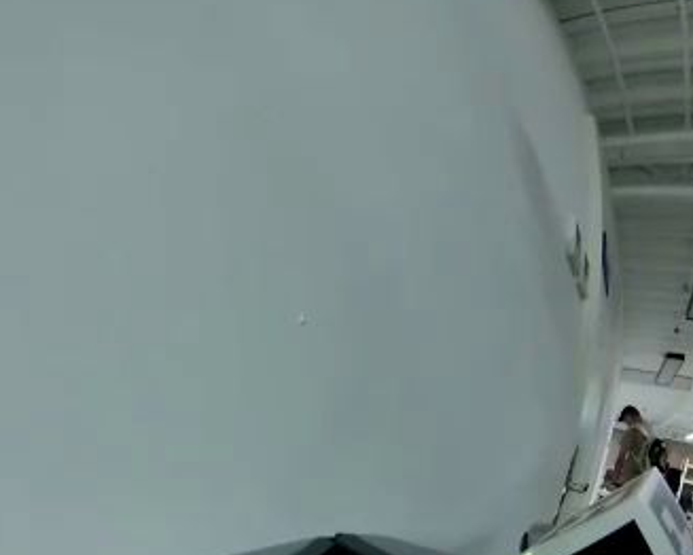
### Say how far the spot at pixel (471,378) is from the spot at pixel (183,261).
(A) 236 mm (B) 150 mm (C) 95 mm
A

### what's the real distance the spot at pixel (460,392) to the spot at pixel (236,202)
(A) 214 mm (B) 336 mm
A

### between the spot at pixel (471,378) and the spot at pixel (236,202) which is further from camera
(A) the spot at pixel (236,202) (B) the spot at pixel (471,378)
B

